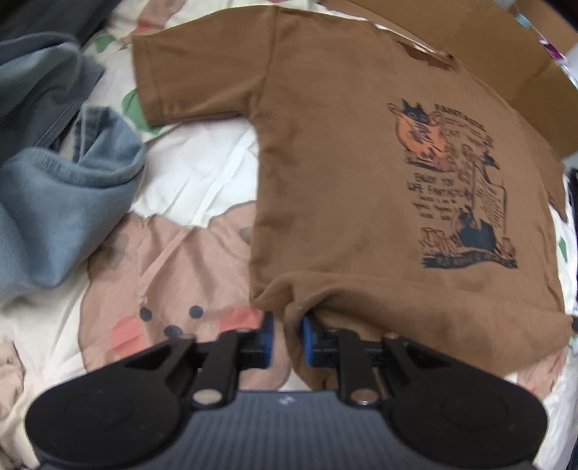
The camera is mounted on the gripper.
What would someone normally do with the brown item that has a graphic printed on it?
Wear it on the upper body

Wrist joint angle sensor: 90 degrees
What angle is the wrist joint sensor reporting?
90 degrees

i need the depth for the blue garment at pixel (61,203)
Measure in cm. Roughly is fine. Answer in JSON.
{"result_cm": 14}

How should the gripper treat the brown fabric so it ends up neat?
Pinch it gently and smooth out wrinkles

What distance is the brown shirt at pixel (343,174) from the camera at in cm? Roughly is fine. Answer in JSON.
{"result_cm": 21}

need distance the point at (491,256) to the brown shirt at pixel (343,174)
Measure in cm. Roughly is fine. Answer in JSON.
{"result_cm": 20}

Tell me how far it is between the point at (314,97) and the blue garment at pixel (61,203). Measure in cm. Roughly is fine. Answer in JSON.
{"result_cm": 24}

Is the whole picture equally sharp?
No, the dark gripper parts near the bottom look blurrier than the fabric.

